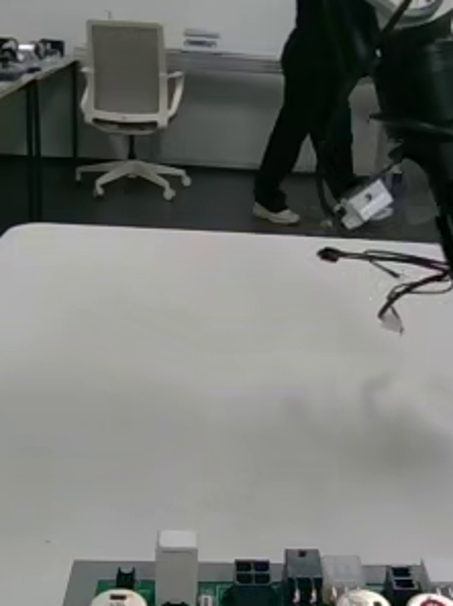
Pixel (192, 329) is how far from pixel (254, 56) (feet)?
About 14.2 feet
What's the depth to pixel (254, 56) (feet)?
About 16.1 feet
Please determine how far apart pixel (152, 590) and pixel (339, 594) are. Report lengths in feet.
About 0.2 feet
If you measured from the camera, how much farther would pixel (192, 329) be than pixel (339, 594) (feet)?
About 2.1 feet
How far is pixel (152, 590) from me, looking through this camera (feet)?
About 0.9 feet
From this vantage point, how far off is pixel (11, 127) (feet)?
About 16.5 feet
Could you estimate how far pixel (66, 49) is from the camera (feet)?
About 16.1 feet
